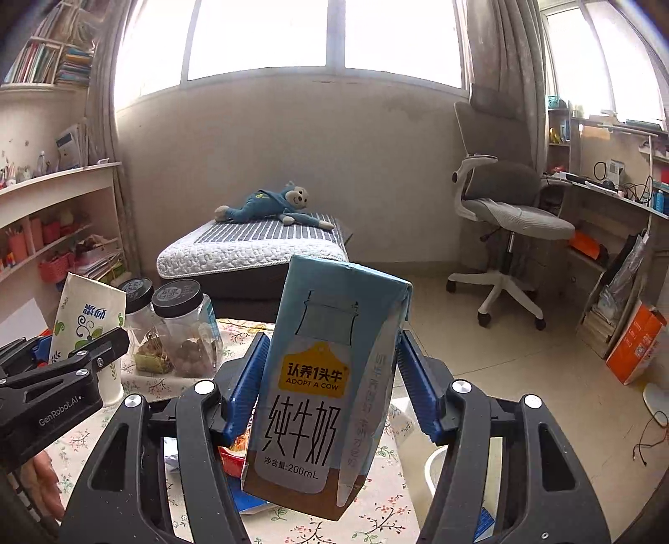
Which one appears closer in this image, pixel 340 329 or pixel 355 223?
pixel 340 329

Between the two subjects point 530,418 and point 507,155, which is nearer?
point 530,418

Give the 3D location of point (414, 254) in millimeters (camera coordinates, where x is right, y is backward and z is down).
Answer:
(440, -1390, -108)

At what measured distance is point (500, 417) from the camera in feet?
0.199

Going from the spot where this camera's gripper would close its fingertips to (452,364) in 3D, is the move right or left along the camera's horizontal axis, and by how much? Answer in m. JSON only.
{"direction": "right", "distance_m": 0.402}

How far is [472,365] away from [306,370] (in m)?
0.880

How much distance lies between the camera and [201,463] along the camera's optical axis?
43 millimetres

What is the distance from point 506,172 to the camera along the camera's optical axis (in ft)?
3.209

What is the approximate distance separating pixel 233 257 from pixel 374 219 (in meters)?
0.830

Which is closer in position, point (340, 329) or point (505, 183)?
point (340, 329)

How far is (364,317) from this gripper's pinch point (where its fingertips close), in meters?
0.040

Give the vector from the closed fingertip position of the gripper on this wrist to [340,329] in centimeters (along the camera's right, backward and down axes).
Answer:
(0.1, 3.4, -1.6)

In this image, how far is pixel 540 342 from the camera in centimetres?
82.2

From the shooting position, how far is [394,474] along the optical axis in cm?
25.4

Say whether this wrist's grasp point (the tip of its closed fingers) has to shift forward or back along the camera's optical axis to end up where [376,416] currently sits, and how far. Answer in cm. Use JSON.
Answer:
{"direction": "back", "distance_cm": 4.0}

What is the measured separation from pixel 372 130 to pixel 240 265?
0.915m

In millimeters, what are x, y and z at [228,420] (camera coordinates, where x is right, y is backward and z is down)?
(-32, -64, 44)

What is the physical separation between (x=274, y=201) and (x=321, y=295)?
89.7 cm

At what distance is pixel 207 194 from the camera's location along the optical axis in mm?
1131

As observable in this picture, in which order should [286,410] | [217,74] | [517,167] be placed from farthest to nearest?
[517,167] > [217,74] > [286,410]

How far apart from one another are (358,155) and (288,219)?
54.2 centimetres

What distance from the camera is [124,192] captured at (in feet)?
3.259

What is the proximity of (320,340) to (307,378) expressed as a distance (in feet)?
0.050

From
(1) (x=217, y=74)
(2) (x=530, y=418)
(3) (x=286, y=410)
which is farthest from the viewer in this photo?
(1) (x=217, y=74)

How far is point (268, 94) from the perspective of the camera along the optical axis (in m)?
0.972

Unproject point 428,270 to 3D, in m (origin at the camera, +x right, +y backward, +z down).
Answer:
(0.538, -1.416, -0.020)

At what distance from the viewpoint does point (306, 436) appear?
0.085m
